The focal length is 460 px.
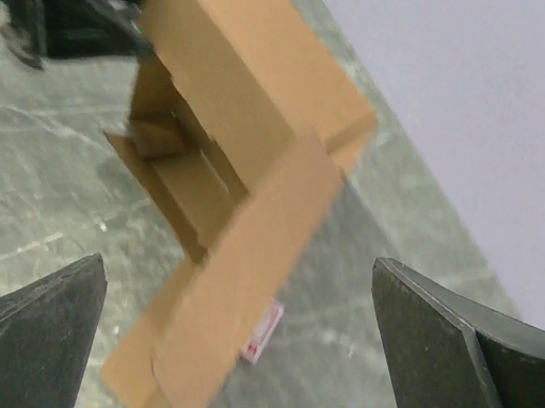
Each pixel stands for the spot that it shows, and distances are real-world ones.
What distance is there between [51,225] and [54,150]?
3.46 inches

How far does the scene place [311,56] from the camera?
332 mm

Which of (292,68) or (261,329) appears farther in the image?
(261,329)

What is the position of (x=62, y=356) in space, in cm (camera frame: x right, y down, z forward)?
(-5.3, 3.9, 11.5)

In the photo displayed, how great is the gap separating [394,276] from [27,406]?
0.094m

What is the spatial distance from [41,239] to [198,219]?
6.62 inches

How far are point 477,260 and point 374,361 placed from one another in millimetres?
224

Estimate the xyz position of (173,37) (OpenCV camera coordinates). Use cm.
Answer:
(-7.5, -12.5, 34.5)

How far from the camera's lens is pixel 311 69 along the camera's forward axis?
1.073 feet

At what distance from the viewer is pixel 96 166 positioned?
0.518m

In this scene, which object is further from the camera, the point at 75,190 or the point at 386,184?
the point at 386,184

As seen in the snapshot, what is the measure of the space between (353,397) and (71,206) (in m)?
0.379

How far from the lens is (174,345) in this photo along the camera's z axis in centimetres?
20.8

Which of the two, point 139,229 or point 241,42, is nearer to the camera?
point 241,42

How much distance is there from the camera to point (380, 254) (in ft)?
1.982

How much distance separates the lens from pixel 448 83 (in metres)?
0.618

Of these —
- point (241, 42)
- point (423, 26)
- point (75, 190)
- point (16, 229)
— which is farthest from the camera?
point (423, 26)

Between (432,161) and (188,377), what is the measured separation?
0.560 m

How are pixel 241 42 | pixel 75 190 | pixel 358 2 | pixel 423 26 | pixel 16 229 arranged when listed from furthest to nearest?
pixel 358 2, pixel 423 26, pixel 75 190, pixel 16 229, pixel 241 42

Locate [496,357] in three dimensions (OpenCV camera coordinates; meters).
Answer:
(0.035, 0.024, 0.074)

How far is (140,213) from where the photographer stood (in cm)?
51.6

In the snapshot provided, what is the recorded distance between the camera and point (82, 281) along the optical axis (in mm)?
129

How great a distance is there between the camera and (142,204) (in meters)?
0.520
